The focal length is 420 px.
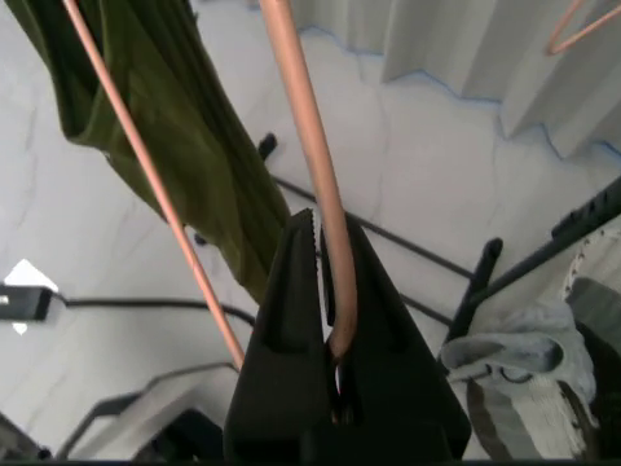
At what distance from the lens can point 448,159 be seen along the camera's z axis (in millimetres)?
1298

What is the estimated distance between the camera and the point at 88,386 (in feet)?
3.414

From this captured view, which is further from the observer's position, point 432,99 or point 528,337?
point 432,99

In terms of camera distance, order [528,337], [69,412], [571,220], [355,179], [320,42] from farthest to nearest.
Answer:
[320,42]
[355,179]
[69,412]
[571,220]
[528,337]

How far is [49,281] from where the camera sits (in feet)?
3.776

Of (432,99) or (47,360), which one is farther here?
(432,99)

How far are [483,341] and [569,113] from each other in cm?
85.7

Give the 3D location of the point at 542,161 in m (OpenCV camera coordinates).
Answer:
(0.693, -0.216, 1.293)

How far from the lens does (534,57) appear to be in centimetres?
113.2

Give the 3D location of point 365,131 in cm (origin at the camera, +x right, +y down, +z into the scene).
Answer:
(17.1, -32.3, 134.4)

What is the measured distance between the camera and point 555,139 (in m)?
1.276

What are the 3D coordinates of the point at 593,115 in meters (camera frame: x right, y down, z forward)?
(0.734, -0.305, 1.128)

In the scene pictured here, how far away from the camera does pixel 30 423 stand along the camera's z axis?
0.997 metres

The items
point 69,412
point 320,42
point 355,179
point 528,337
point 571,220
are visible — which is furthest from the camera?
point 320,42

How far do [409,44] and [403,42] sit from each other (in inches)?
0.94

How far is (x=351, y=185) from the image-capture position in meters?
1.267

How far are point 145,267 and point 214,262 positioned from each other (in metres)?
0.201

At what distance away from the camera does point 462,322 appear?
1.076m

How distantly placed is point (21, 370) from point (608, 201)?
1321 mm

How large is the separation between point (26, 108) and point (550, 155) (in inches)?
68.76

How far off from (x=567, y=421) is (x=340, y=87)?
1.139 meters

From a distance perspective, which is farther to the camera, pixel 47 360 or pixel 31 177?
pixel 31 177

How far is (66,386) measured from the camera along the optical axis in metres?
1.039
